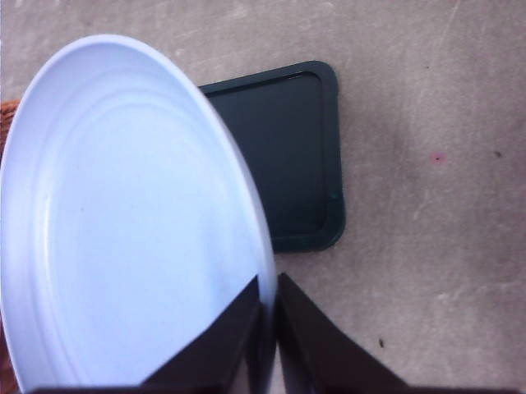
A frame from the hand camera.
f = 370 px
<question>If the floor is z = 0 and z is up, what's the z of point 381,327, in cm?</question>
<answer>0.0</answer>
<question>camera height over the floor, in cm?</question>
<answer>26.9</answer>
